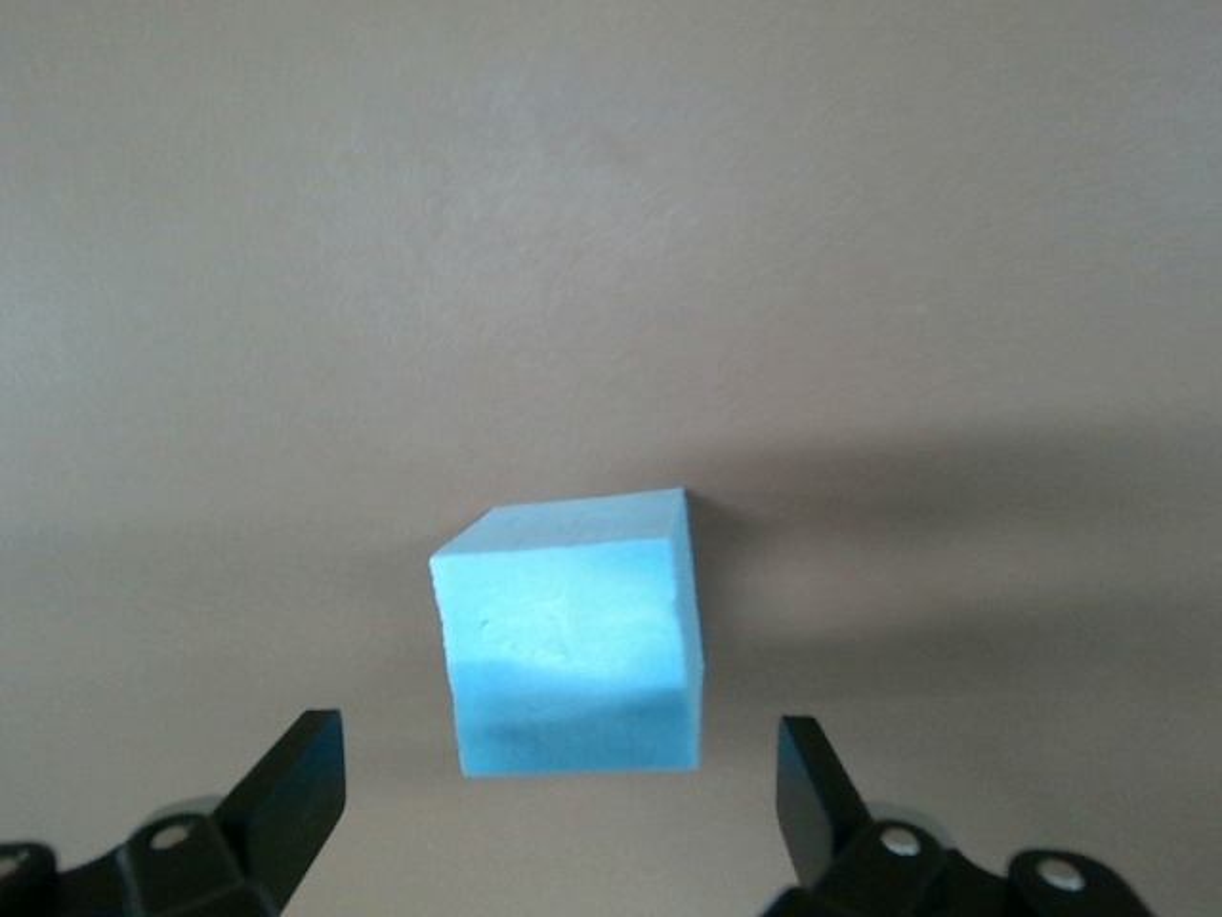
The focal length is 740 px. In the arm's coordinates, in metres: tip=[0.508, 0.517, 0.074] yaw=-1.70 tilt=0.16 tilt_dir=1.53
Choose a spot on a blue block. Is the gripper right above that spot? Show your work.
Blue block: at (566, 600)
Where the gripper would land: (574, 715)
Offset right in the picture ≈ -0.001 m
Offset up in the picture ≈ 0.027 m
Picture right, in the arm's axes = (cos(yaw), sin(yaw)) = (cos(-1.70), sin(-1.70)) = (-0.129, -0.992)
Picture up, in the arm's axes = (-sin(yaw), cos(yaw)) = (0.992, -0.129)
Move = offset right · picture right + offset up · picture up = -0.001 · (-0.129, -0.992) + 0.027 · (0.992, -0.129) = (0.027, -0.002) m
Target = tip + move = (0.508, 0.517) + (0.027, -0.002) = (0.535, 0.515) m
Length of the move = √(0.027² + (-0.002)²) = 0.027 m
Lined up (within 0.02 m)? 0.027 ≥ 0.02, so no
